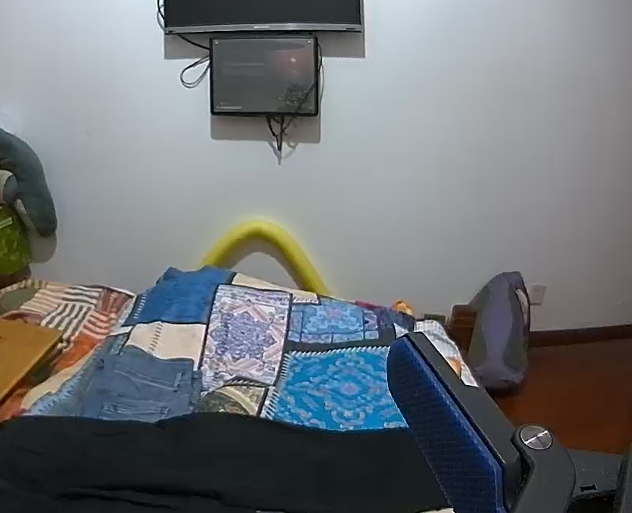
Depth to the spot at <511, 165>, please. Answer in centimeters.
181.1
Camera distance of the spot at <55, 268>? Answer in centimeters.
188.5
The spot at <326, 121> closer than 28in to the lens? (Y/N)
N.
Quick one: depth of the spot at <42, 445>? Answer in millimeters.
548
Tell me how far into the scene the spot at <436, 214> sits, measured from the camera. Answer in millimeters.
1867
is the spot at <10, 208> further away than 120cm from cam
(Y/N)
Y.
